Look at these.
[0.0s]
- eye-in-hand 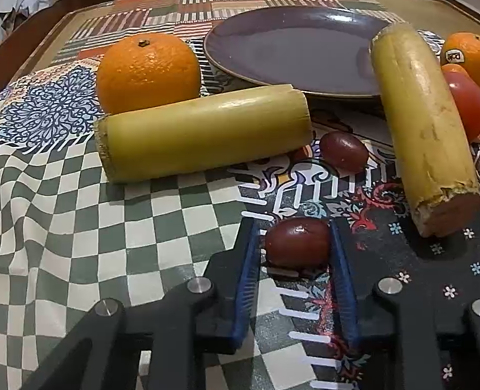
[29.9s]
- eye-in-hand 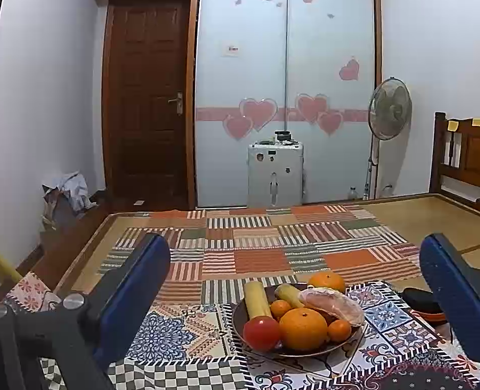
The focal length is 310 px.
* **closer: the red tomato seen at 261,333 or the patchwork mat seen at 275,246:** the red tomato
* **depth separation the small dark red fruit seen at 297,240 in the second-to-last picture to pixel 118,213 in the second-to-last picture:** 3.4 cm
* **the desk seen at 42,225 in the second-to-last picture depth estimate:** 13.9 cm
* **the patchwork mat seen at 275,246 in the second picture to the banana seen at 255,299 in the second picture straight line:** 72.0 cm
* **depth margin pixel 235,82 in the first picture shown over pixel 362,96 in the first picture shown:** 6.3 cm
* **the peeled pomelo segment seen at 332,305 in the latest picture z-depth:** 42.4 cm
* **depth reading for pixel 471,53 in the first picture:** 18.7 cm
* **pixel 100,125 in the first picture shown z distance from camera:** 14.0 cm
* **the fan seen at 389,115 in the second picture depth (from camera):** 181.6 cm
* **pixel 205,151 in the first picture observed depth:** 14.7 cm
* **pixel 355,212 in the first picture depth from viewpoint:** 14.0 cm
